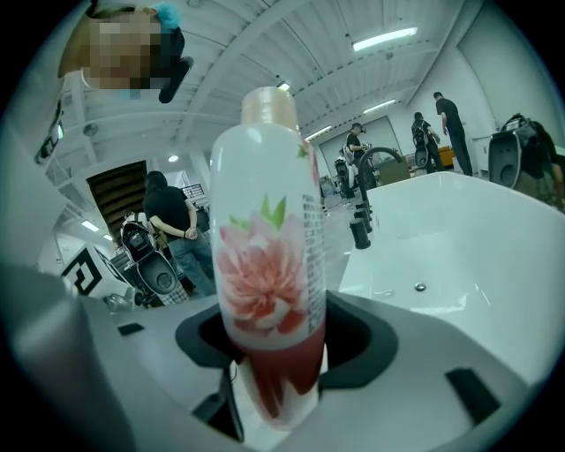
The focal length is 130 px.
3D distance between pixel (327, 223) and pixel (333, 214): 0.62 metres
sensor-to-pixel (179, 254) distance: 1.00 metres
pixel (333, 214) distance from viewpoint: 3.07 metres
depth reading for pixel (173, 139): 2.06 metres
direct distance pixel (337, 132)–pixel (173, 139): 5.69 metres
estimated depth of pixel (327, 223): 2.58 metres
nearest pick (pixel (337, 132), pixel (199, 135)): pixel (199, 135)
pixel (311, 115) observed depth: 3.55 metres
